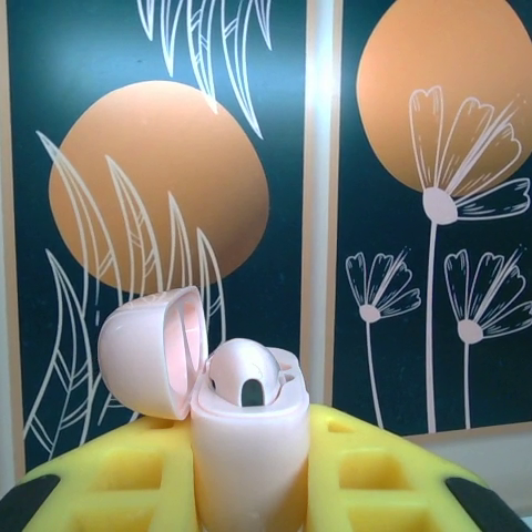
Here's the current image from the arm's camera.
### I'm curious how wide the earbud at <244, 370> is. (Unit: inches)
0.5 inches

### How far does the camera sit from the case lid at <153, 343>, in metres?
0.072 metres

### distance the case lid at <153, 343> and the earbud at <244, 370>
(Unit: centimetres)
1.6 centimetres

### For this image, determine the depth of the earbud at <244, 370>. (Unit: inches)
2.7 inches

